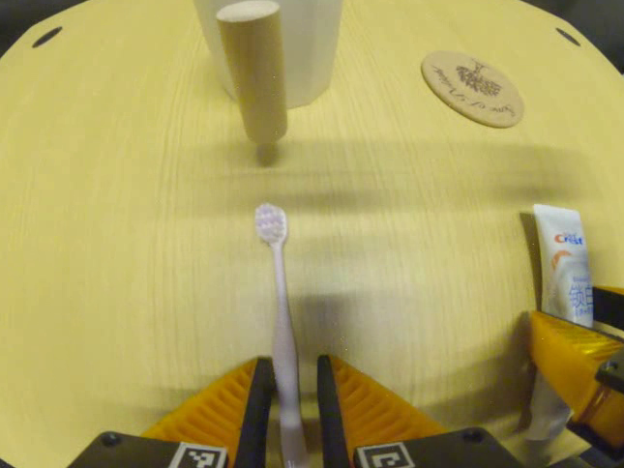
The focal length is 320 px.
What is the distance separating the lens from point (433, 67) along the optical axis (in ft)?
0.586

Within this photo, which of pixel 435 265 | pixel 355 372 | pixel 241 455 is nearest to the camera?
pixel 241 455

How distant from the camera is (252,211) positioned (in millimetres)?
146

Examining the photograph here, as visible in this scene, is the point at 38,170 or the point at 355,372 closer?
the point at 355,372

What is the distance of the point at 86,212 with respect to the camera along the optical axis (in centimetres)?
14.0

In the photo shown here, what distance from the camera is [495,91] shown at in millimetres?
177

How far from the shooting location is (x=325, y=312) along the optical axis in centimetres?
13.6

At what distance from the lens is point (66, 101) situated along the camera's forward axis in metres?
0.162

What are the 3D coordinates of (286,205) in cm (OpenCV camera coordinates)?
(-1.2, -1.6, 14.8)

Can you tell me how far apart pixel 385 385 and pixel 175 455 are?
0.103 m

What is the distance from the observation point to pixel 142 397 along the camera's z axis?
4.62 inches

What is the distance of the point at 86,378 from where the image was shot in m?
0.116

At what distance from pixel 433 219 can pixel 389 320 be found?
61mm

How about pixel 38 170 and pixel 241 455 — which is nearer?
pixel 241 455

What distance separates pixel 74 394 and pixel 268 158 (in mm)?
189

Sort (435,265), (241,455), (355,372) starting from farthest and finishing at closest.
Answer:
1. (435,265)
2. (355,372)
3. (241,455)

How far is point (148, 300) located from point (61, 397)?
10.1cm

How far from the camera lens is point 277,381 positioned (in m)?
0.122

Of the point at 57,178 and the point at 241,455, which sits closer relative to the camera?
the point at 241,455

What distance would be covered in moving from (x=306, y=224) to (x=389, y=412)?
0.099 metres

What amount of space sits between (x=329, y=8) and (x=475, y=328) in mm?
189

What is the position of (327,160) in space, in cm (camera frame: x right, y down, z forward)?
(0.8, -4.3, 15.6)

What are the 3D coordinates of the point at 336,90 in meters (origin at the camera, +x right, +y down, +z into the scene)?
(0.016, -0.099, 0.170)
